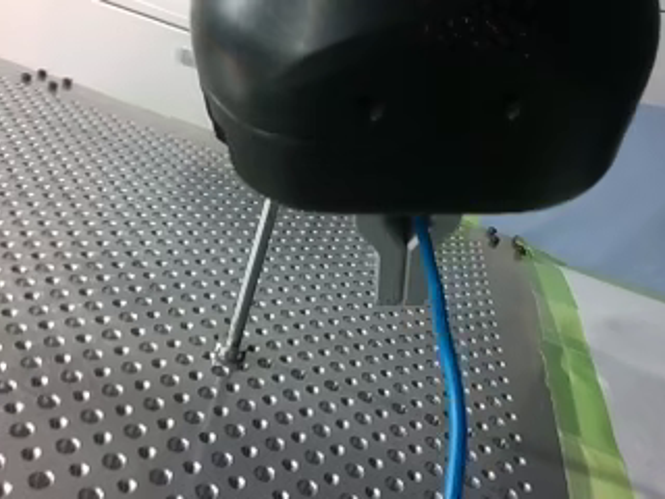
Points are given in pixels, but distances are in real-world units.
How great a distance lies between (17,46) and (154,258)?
0.977 m

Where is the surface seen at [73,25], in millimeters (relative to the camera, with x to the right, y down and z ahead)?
(-463, -400, 1164)

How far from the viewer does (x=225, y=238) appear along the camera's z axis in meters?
0.482

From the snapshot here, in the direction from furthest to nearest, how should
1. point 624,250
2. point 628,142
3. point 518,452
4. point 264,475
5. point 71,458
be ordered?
point 628,142 > point 624,250 > point 518,452 > point 264,475 > point 71,458

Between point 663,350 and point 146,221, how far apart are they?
0.454 meters

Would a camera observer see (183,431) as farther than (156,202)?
No

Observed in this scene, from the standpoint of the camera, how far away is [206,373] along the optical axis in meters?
0.329

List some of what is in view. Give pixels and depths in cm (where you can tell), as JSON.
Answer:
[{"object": "slim post", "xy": [248, 281], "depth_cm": 33.1}, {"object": "thin blue cable", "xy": [456, 408]}]

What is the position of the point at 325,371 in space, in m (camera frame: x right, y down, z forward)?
(-0.004, 0.070, 0.362)

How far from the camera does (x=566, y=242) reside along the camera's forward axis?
0.873 metres

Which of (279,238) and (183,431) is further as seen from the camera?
(279,238)

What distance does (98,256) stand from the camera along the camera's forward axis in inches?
15.82

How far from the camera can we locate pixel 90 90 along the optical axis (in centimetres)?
71.7

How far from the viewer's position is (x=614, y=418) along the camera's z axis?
0.415 meters

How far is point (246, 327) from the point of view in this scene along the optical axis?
1.246ft

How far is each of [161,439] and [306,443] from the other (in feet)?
0.223

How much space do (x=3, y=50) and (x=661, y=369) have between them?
1.212 meters

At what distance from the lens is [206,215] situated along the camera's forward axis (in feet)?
1.672
